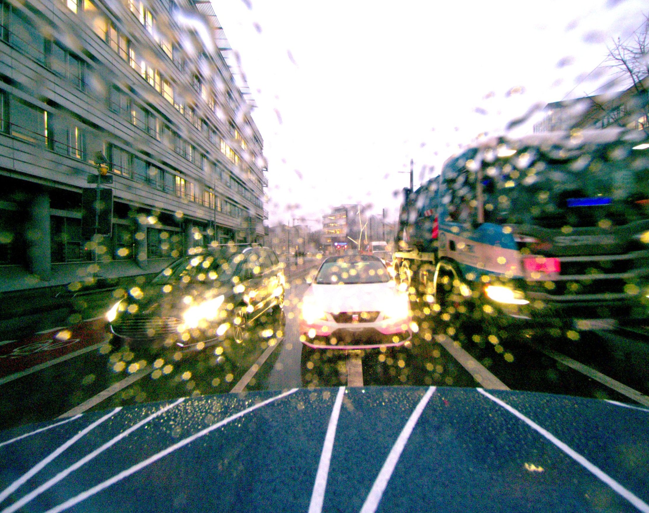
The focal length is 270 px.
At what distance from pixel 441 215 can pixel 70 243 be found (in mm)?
17023

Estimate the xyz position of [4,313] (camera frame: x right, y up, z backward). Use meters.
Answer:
(-9.25, -1.65, -8.51)

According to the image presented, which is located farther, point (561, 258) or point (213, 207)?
point (213, 207)

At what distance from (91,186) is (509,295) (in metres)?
14.6

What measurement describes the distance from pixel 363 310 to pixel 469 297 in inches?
64.6

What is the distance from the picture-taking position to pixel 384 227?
173 ft

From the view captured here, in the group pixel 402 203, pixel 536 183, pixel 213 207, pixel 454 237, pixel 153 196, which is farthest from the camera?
pixel 213 207

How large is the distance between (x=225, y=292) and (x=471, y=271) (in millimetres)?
3824

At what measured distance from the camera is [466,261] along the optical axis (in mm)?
3941

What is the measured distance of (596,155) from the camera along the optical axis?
3.39 meters

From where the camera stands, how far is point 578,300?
320cm

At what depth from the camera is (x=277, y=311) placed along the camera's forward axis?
7.19 metres

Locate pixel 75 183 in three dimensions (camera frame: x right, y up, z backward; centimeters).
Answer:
(-1097, 323, -1268)

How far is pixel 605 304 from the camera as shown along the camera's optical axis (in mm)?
3235

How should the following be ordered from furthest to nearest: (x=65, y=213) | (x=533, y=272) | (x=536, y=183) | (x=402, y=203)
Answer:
(x=65, y=213)
(x=402, y=203)
(x=536, y=183)
(x=533, y=272)

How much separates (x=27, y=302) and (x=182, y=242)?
14.3 m

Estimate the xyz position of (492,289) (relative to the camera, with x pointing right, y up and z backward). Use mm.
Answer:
(2323, -452, -3527)

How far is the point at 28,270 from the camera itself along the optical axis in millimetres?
11775

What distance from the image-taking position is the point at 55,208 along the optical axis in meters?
13.2

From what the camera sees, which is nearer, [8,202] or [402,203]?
[402,203]

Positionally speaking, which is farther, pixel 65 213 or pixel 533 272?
pixel 65 213

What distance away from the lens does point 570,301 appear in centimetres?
321

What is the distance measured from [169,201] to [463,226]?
2073 cm
